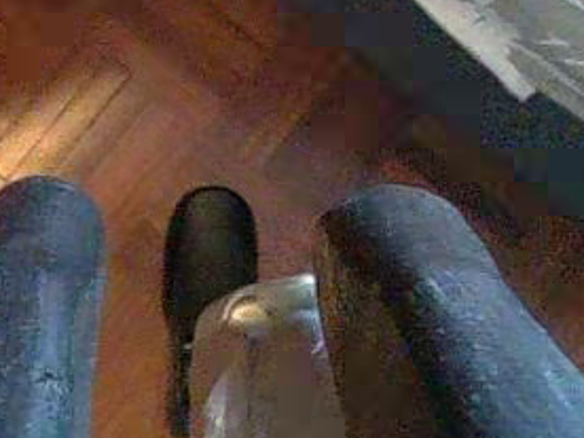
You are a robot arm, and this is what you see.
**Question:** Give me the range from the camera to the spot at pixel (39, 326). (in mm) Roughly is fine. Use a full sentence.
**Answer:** From the lens, the spot at pixel (39, 326) is about 68 millimetres away.

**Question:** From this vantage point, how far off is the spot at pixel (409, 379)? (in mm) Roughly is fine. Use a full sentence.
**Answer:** The spot at pixel (409, 379) appears at a camera distance of 75 millimetres.

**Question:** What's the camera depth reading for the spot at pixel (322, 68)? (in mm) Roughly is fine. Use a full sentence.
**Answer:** As far as I can tell, the spot at pixel (322, 68) is 669 millimetres from the camera.

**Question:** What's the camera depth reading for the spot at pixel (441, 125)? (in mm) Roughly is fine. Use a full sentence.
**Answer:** From the lens, the spot at pixel (441, 125) is about 681 millimetres away.

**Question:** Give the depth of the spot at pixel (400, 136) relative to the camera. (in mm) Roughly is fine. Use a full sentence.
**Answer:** The estimated depth of the spot at pixel (400, 136) from the camera is 679 millimetres.

